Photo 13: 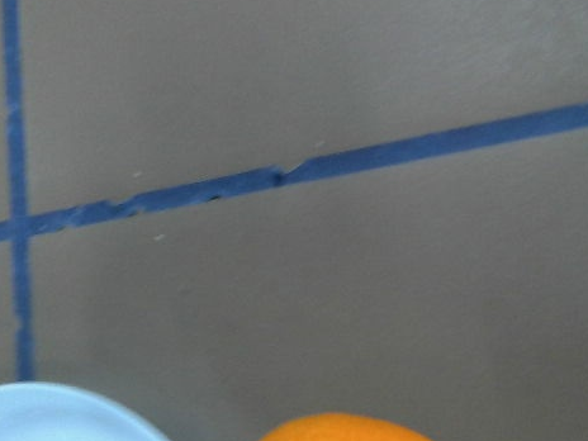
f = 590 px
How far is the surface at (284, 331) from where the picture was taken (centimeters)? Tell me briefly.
Maybe 23.5 centimeters.
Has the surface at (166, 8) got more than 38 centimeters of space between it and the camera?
no
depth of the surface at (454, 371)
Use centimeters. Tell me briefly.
21.6 centimeters from the camera.
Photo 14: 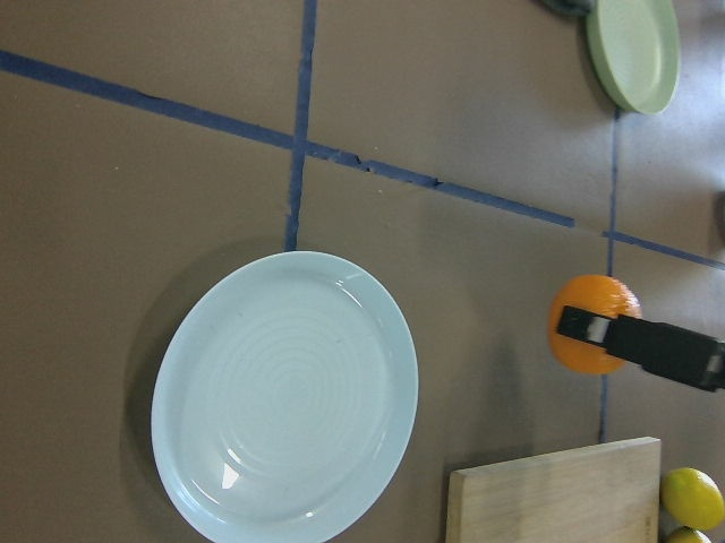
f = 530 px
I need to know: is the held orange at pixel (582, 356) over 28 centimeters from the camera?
yes
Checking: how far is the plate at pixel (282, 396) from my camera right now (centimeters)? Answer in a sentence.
I'd say 34.3 centimeters.
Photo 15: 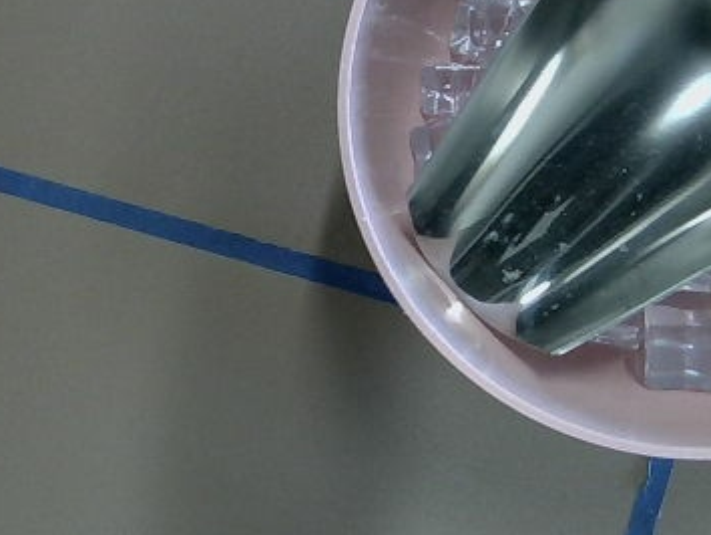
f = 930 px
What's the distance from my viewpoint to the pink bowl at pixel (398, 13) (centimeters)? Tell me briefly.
29.4 centimeters from the camera.
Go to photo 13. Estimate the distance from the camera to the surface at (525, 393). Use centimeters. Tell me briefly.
Depth: 20.8 centimeters.
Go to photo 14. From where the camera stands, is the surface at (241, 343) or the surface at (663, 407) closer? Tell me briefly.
The surface at (241, 343), it seems.
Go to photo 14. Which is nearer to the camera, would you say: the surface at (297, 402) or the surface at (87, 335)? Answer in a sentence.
The surface at (87, 335) is in front.
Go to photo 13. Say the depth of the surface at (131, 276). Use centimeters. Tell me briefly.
Roughly 25.8 centimeters from the viewpoint.
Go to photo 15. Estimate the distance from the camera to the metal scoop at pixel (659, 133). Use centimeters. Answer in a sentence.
I'd estimate 27.1 centimeters.
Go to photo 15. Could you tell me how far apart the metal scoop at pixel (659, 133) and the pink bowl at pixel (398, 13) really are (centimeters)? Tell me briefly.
Somewhere around 8.9 centimeters.
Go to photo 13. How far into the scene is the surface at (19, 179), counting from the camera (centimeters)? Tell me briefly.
28.4 centimeters.
